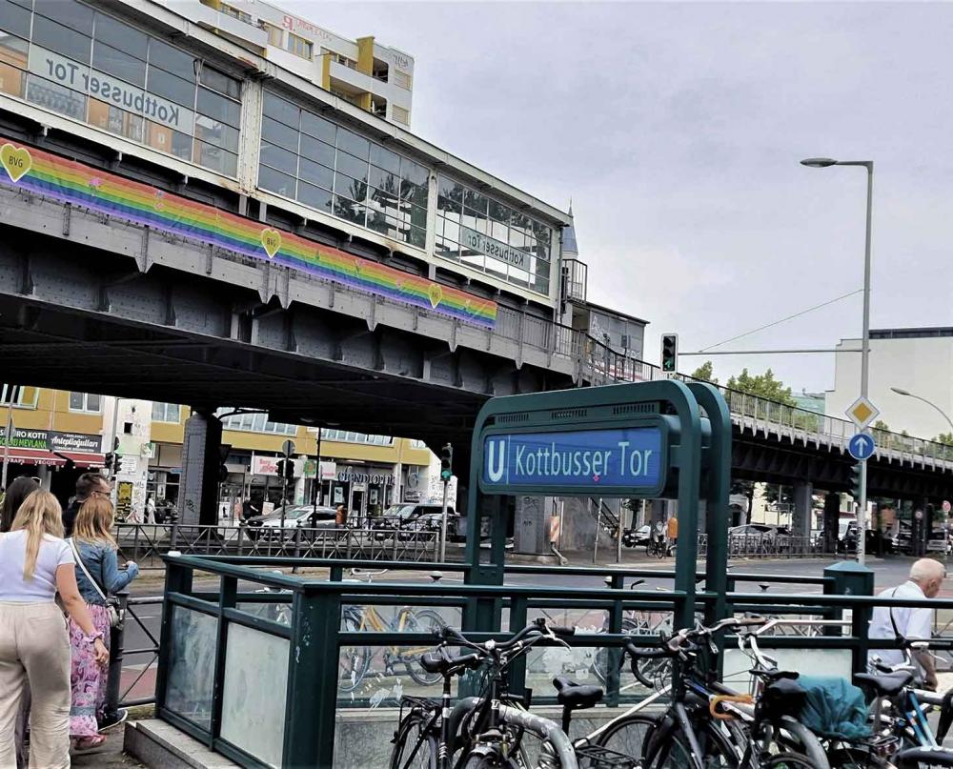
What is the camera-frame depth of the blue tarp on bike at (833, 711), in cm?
482.0
